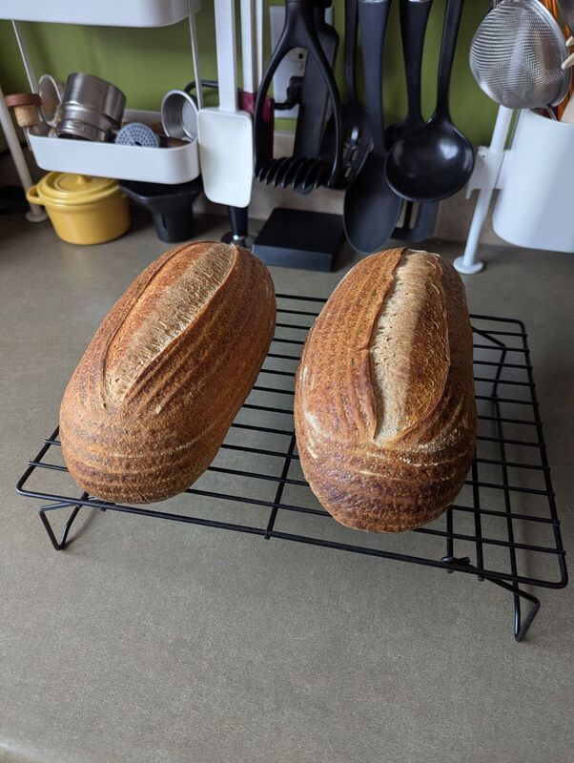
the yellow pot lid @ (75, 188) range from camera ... 44 in
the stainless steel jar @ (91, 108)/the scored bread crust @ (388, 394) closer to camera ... The scored bread crust
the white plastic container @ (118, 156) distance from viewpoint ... 40 in
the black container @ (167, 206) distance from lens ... 43 in
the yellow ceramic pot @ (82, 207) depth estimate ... 43 in
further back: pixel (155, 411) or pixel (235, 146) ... Pixel (235, 146)
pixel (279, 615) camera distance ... 29 in
